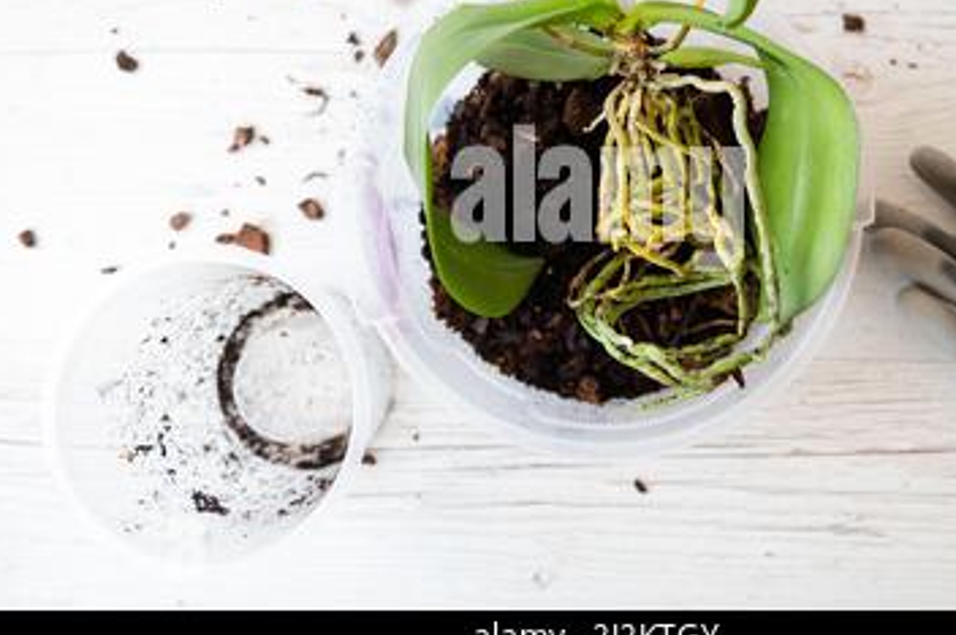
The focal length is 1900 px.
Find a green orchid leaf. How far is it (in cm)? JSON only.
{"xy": [794, 158], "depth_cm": 68.2}
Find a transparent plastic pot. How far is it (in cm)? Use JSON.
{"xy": [454, 356], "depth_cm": 76.9}
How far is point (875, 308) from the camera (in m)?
0.822
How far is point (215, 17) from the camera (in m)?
0.835
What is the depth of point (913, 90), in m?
0.831
